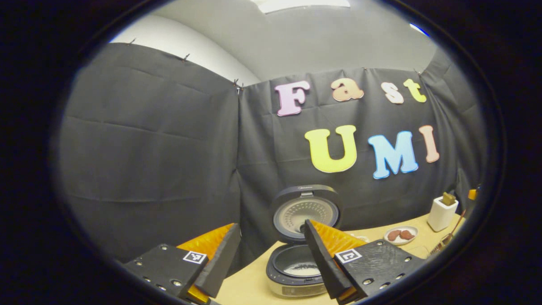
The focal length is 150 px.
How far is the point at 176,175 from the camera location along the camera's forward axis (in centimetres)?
68.3

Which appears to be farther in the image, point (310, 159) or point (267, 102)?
point (267, 102)

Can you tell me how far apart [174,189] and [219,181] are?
0.349 m

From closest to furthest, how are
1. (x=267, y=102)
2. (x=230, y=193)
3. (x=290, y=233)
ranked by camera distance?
(x=290, y=233), (x=230, y=193), (x=267, y=102)

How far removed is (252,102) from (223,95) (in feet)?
0.931

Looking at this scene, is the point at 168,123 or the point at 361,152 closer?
the point at 168,123

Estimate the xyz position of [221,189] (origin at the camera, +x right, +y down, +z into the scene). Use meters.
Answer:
(-0.349, 0.295, 0.941)

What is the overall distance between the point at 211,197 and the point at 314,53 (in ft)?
9.933

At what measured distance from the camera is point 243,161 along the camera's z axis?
1.119 metres

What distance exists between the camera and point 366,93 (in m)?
0.871

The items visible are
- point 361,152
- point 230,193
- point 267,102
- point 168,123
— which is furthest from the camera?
point 267,102

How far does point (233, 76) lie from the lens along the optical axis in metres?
2.275

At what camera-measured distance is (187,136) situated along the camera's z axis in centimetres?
80.0

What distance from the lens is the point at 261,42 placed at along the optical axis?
2.064 m

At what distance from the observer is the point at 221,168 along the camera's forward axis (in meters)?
0.989

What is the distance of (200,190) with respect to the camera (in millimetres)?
793

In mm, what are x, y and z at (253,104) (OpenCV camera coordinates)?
(-156, -499, 1232)

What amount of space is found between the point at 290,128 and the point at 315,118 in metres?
0.210

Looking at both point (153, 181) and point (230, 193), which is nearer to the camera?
point (153, 181)

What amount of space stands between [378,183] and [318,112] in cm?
72.0

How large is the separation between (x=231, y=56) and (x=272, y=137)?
2622 mm

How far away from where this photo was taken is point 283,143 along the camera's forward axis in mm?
1029

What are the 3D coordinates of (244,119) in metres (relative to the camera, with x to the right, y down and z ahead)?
(-0.237, -0.334, 1.232)
